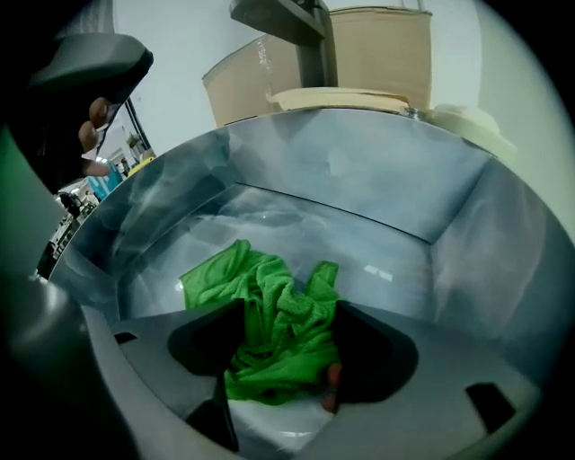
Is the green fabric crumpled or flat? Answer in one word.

Crumpled

For the log: distance between the green towel @ column 269, row 314 and the point @ column 359, row 189 in inches? Answer in JSON.

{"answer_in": 6.5}

Estimate depth: the green towel @ column 269, row 314. (in inches) Answer in JSON.

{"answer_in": 3.3}

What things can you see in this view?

I can see a green cloth, a shiny grey container, a brown cardboard box, some fingers and parts of the gripper.

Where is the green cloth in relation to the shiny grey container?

Inside the container

Need depth of pixel column 402, row 300 from the camera. (in inches) Answer in JSON.

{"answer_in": 4.1}

